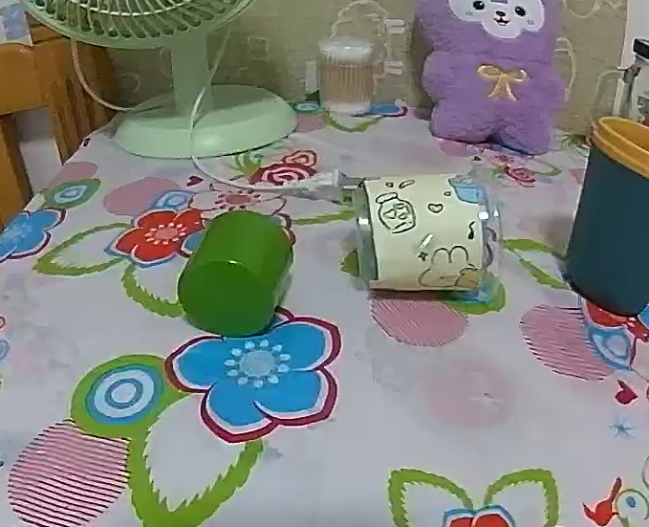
(1) is the camera less than 50 centimetres away from the green cup at (237, 272)
(Y/N)
Solution: Y
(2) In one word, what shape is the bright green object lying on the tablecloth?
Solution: Cylinder
(3) Which is nearer in depth, the cream printed jar at (423, 233) or the spot at (309, 58)?
Solution: the cream printed jar at (423, 233)
(4) Which one is closer up, the teal tumbler at (634, 217) or the spot at (221, 518)?
Solution: the spot at (221, 518)
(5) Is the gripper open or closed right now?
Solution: The gripper isn't visible in this photo, so I can't tell.
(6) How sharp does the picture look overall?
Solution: Slightly soft and grainy
(7) Tell me the distance between the teal tumbler at (634, 217) and the cream printed jar at (423, 233). No need to be exact. Say it as you would aloud.
Solution: thirteen centimetres
